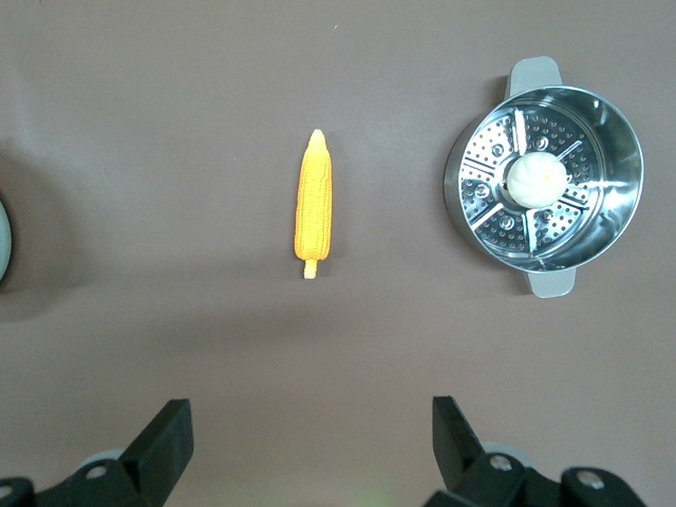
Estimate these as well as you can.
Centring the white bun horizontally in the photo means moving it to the left.
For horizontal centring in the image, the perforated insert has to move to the left.
